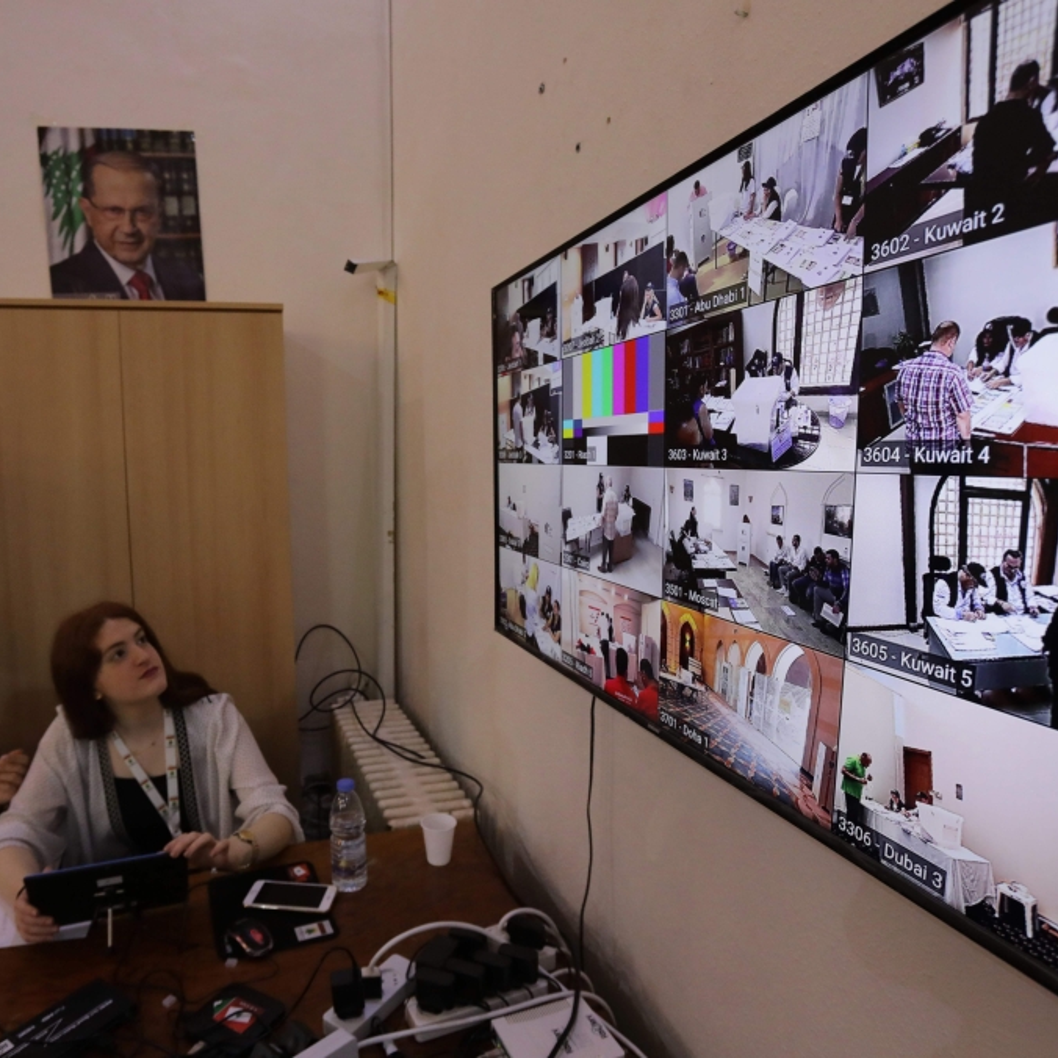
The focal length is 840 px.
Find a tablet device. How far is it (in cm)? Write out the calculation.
Pixel: (108, 888)
Edges: (28, 899), (185, 877)
Span in pixels = sqrt((185 - 28)^2 + (899 - 877)^2) = 159 px
Physical span ≈ 23.6 cm
Depth = focal length * physical span / span in pixels = 840 * 23.6 / 159 = 124.7 cm
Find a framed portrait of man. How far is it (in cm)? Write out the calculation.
Pixel: (122, 213)
Edges: (80, 129), (163, 299)
Span in pixels = sqrt((163 - 80)^2 + (299 - 129)^2) = 189 px
Physical span ≈ 51.9 cm
Depth = focal length * physical span / span in pixels = 840 * 51.9 / 189 = 230.7 cm
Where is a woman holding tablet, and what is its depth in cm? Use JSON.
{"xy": [135, 769], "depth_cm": 160.1}
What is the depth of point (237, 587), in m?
2.13
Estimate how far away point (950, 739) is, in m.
0.69
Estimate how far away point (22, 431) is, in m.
1.99
